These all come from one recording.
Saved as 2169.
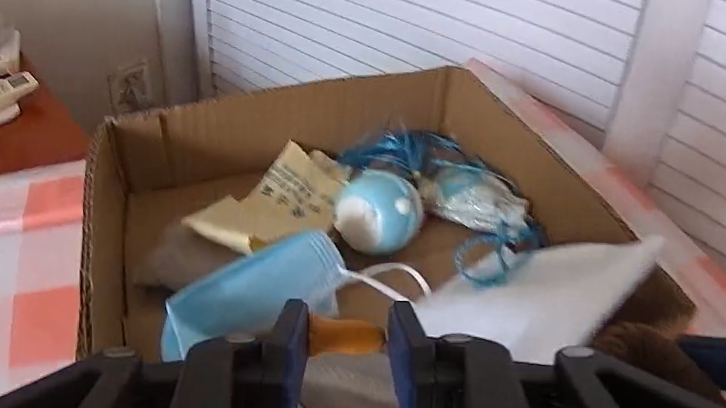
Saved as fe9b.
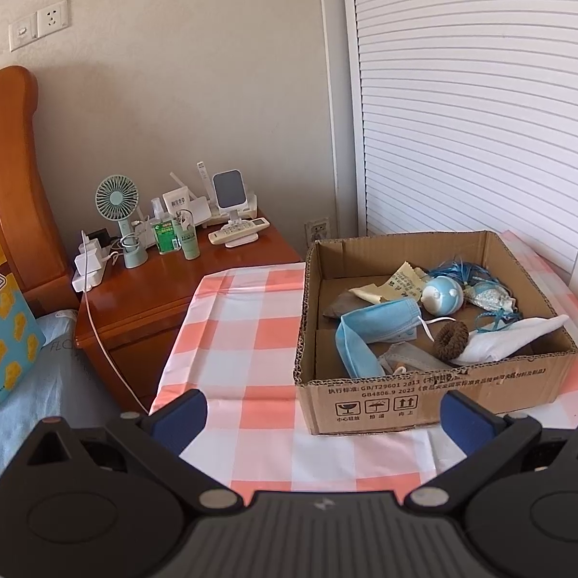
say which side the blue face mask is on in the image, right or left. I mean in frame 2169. left
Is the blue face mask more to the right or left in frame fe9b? right
